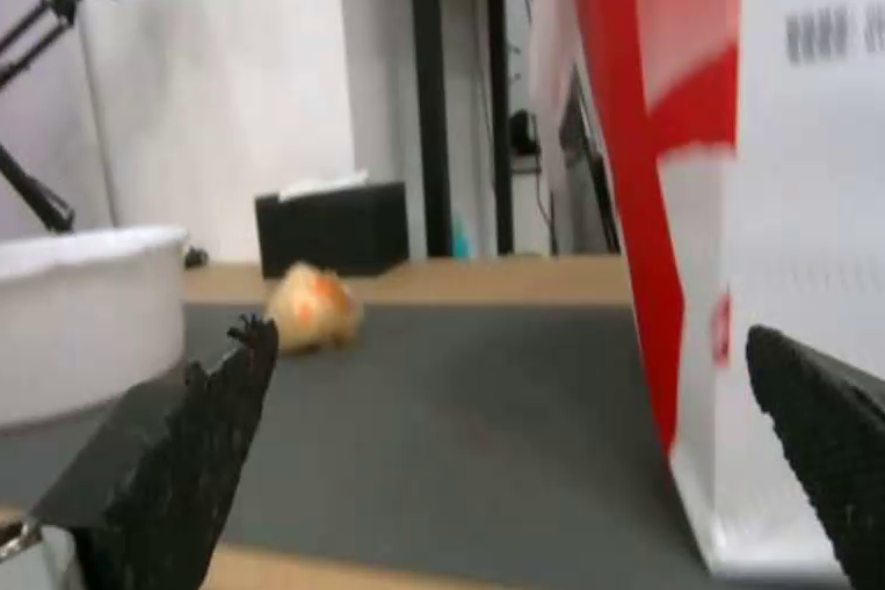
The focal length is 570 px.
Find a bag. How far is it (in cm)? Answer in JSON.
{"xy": [804, 82], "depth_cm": 21.4}
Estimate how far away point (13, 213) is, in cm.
112.4
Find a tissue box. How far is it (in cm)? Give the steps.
Position in the image: (348, 231)
Edge pixels: (259, 238), (406, 227)
Span in the image = √((406 - 259)² + (238 - 227)²) = 147 px
Actual span ≈ 22.5 cm
Depth = focal length × actual span / span in the image = 570 × 22.5 / 147 = 87.2 cm
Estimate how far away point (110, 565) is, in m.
0.071
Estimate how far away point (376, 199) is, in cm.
81.6
